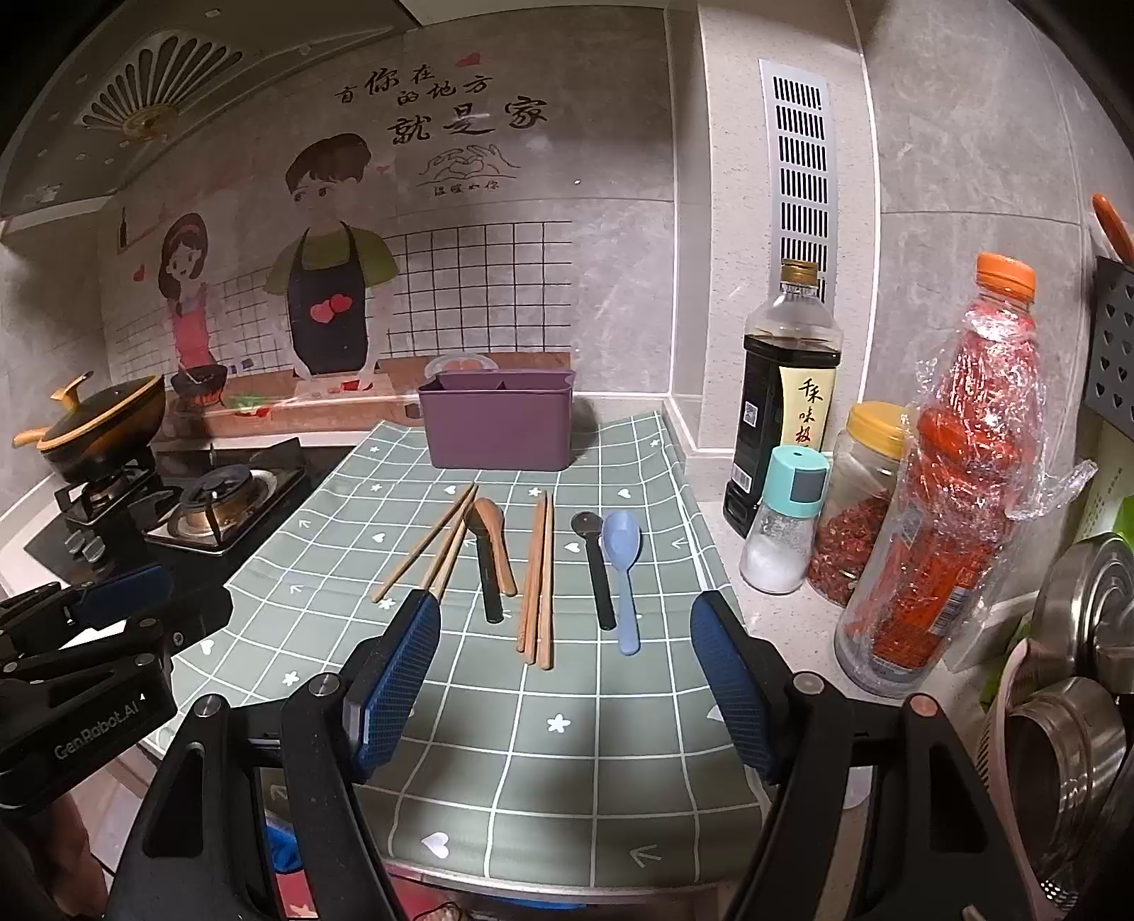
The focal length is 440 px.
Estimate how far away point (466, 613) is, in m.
0.325
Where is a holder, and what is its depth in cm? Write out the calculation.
Pixel: (497, 429)
Endpoints: (423, 419), (570, 420)
Span in pixels = √((570 - 423)² + (420 - 419)²) = 147 px
Actual span ≈ 18.3 cm
Distance = focal length · actual span / span in pixels = 440 · 18.3 / 147 = 54.8 cm
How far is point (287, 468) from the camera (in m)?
0.518
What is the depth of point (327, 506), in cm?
45.9
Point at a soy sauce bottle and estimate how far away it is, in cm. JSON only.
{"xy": [784, 404], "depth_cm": 33.4}
